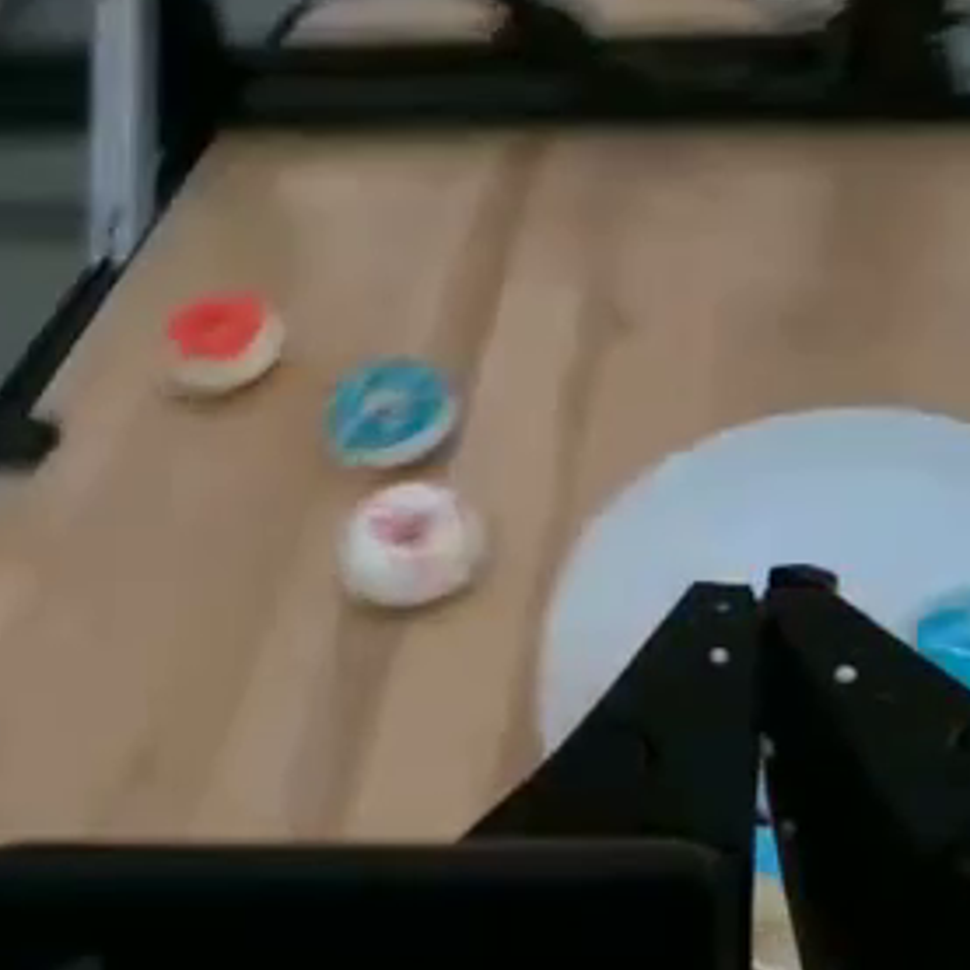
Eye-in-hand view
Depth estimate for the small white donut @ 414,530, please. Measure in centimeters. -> About 39.9 cm
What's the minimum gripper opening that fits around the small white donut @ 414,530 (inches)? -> About 1.9 in
